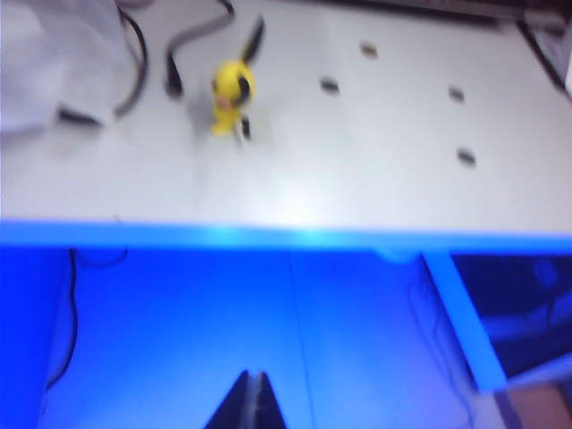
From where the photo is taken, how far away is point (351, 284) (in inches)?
45.25

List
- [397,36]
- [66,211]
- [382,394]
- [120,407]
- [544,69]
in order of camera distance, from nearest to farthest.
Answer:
[66,211] < [397,36] < [544,69] < [120,407] < [382,394]

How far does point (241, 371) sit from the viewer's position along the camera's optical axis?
92.9cm

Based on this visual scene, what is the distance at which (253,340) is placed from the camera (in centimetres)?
97.5

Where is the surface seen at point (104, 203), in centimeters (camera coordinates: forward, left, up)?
(23.9, 11.1, 0.7)

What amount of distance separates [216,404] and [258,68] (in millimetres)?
753

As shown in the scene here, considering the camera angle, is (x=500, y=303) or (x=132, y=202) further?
(x=500, y=303)

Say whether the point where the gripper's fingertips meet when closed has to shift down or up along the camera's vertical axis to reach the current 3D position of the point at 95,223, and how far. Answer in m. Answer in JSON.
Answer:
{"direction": "up", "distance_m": 0.033}

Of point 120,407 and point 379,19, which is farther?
point 120,407

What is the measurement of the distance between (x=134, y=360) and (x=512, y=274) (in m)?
0.976

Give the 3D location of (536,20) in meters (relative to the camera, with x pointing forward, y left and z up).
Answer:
(0.605, -0.362, 0.292)

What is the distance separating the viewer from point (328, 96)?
36.6 cm

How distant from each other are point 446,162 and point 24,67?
1.029 feet

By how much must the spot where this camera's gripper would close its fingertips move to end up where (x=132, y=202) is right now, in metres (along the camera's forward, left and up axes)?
(0.149, 0.087, 0.046)

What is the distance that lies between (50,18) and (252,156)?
0.173 m

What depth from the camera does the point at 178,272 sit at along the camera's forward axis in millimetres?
1032

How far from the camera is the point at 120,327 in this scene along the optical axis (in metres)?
0.914

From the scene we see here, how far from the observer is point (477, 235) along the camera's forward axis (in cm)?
30.9

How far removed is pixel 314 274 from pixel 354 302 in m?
0.133

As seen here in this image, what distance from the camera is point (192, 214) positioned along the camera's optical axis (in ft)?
0.823

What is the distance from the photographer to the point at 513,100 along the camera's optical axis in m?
0.460

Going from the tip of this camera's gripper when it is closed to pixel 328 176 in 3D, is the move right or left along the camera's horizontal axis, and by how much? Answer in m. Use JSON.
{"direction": "right", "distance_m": 0.035}

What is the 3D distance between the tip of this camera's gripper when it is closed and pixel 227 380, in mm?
888

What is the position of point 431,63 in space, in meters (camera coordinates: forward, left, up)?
(0.462, -0.156, 0.173)

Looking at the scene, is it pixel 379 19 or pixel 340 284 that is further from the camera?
pixel 340 284

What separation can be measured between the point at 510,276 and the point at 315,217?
1.026 meters

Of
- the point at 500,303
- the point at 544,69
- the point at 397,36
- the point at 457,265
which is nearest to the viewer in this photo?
the point at 397,36
